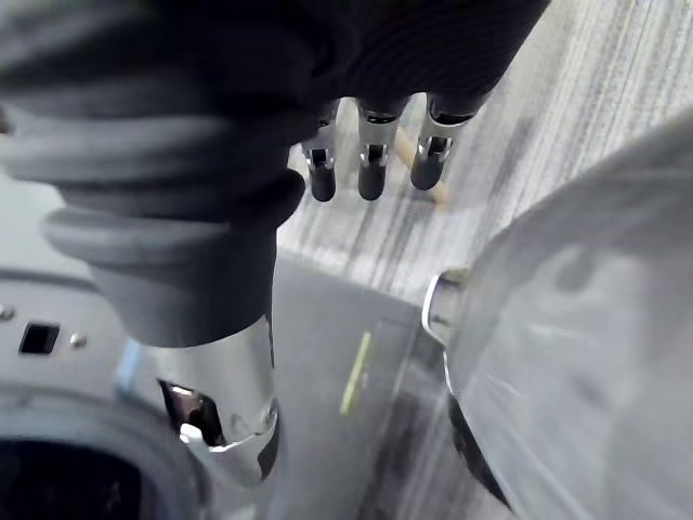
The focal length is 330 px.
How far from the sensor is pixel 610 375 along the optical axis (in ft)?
0.456

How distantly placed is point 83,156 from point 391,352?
16.43 inches

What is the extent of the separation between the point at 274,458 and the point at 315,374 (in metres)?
0.255

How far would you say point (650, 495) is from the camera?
112 mm

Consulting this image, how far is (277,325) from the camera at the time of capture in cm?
27.3

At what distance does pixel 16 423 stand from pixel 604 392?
11.32 inches

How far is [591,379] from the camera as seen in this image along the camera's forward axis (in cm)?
14.4

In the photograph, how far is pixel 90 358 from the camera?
18.4 centimetres

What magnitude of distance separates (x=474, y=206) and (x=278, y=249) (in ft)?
1.398

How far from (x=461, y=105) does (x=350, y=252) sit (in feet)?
1.659

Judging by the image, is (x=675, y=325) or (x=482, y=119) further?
(x=482, y=119)

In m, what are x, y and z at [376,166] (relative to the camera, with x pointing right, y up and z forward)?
(0.019, 0.053, 0.162)

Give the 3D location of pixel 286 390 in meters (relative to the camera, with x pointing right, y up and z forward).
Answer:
(-0.047, -0.109, 0.300)

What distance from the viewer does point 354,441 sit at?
41.4 centimetres

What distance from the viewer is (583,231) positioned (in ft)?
0.630

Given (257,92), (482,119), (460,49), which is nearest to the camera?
(257,92)

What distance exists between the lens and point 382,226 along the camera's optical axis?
57.4cm

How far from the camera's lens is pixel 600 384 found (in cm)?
14.1

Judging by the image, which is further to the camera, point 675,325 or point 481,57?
point 675,325

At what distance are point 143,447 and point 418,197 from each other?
0.481m

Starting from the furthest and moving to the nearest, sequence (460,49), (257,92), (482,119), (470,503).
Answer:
1. (482,119)
2. (470,503)
3. (460,49)
4. (257,92)

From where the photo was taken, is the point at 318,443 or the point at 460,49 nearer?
the point at 460,49

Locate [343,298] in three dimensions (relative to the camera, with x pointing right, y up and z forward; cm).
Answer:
(0.6, -2.7, 33.1)
